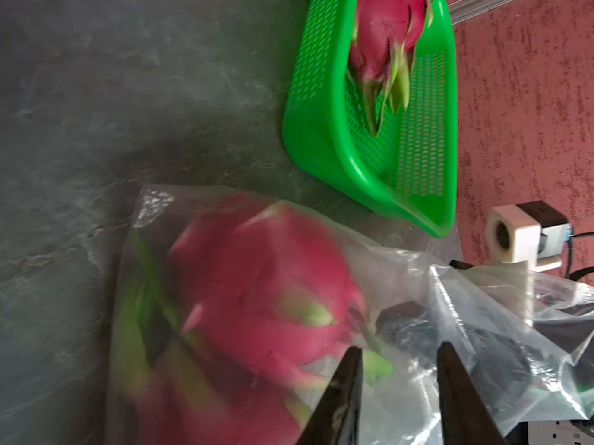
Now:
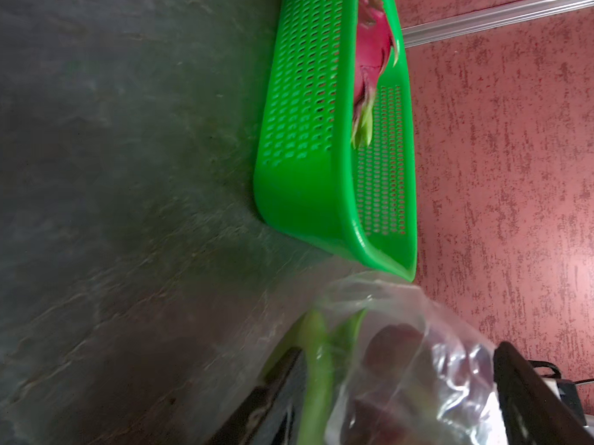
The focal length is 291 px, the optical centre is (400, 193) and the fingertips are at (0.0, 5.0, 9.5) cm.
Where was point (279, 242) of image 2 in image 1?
[310, 186]
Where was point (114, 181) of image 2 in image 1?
[161, 105]
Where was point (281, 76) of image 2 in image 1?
[305, 36]
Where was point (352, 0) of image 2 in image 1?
out of view
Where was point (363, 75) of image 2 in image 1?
[386, 31]
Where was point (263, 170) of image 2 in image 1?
[288, 115]
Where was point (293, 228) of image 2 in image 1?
[313, 166]
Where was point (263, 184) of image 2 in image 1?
[287, 128]
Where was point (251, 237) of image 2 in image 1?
[281, 174]
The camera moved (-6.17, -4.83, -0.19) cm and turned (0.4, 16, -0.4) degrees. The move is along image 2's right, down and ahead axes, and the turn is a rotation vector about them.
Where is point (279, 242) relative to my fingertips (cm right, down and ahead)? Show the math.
In image 1: (310, 186)
Lens distortion: small
With the camera's turn undone = (310, 186) rotated by (-0.4, -16, 0.4) degrees = (210, 186)
Disparity in x = 210 − 279 = -69 px
Pixels from centre = 210 − 400 = -190 px
Depth = (focal length × move right − pixels from centre × move ahead) / disparity = (291 × (-6.17) − (-190) × (-0.19)) / (-69) = (-1795.47 − 36.1) / (-69) = -1831.57 / (-69) = 26.5 cm
Right of the camera ≈ -11.0 cm
Down from the camera ≈ 4.2 cm
From the fingertips = (right, down, depth) − fingertips = (-11.0, 4.2, 26.5) − (0.0, 5.0, 9.5) = (-11.0, -0.8, 17.0) cm
Would closing now pinch that exact spot? no
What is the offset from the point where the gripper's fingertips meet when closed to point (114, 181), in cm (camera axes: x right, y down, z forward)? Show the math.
In image 1: (161, 105)
Lens distortion: small
With the camera's turn undone = (161, 105) rotated by (-0.4, -16, 0.4) degrees = (-20, 73)
Disparity in x = -20 − 114 = -134 px
Pixels from centre = -20 − 400 = -420 px
Depth = (focal length × move right − pixels from centre × move ahead) / disparity = (291 × (-6.17) − (-420) × (-0.19)) / (-134) = (-1795.47 − 79.8) / (-134) = -1875.27 / (-134) = 14.0 cm
Right of the camera = (x − centre x) × depth / focal length = (114 − 400) × 14.0 / 291 = -13.8 cm
Down from the camera = (y − centre y) × depth / focal length = (181 − 193) × 14.0 / 291 = -0.6 cm
From the fingertips = (right, down, depth) − fingertips = (-13.8, -0.6, 14.0) − (0.0, 5.0, 9.5) = (-13.8, -5.6, 4.5) cm
Would closing now pinch that exact spot? no
